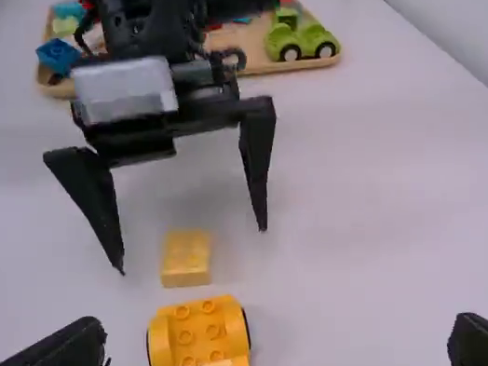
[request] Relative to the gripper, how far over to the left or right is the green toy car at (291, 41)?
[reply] 1.5 cm to the right
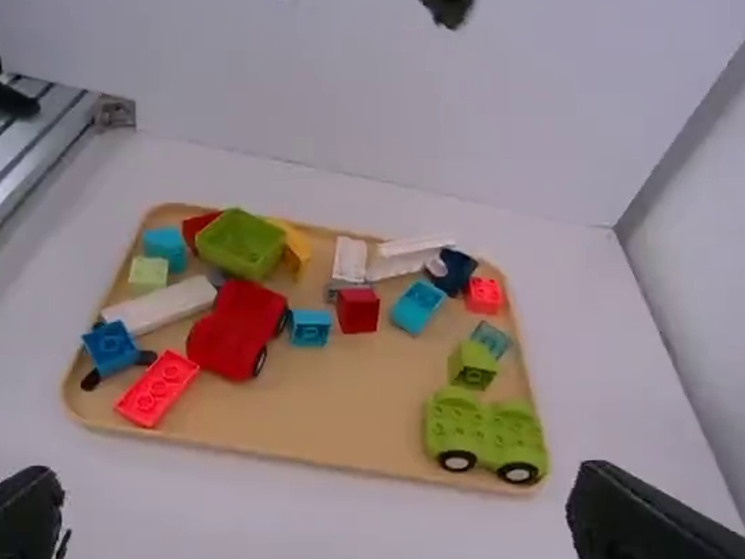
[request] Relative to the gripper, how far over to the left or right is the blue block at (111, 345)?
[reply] 15.7 cm to the left
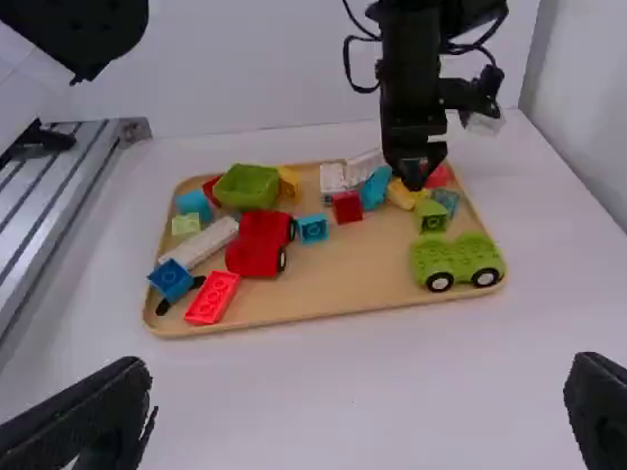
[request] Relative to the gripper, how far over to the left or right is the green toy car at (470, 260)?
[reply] 11.5 cm to the right
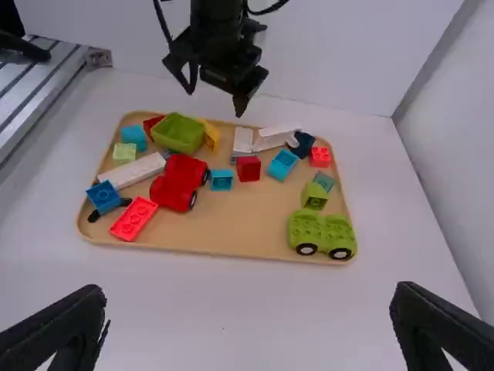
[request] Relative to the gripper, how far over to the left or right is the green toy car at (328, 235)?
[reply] 10.9 cm to the right
